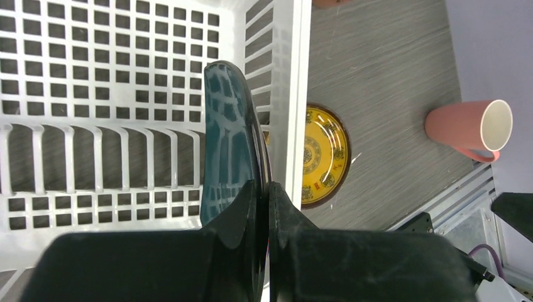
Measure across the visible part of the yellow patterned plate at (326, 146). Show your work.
Physical span ≈ 13.5 cm
Edges: (324, 202), (329, 110)
Span in pixels = √((329 − 324)² + (202 − 110)²) = 92 px
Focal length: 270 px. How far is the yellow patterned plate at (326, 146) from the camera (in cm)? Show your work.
Distance from the camera = focal length × physical span ÷ span in pixels = 270 × 13.5 ÷ 92 = 39.6 cm
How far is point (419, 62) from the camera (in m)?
0.484
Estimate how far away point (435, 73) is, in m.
0.503
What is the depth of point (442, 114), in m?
0.473
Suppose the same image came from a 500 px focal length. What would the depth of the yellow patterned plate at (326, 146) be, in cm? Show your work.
Distance from the camera = focal length × physical span ÷ span in pixels = 500 × 13.5 ÷ 92 = 73.4 cm
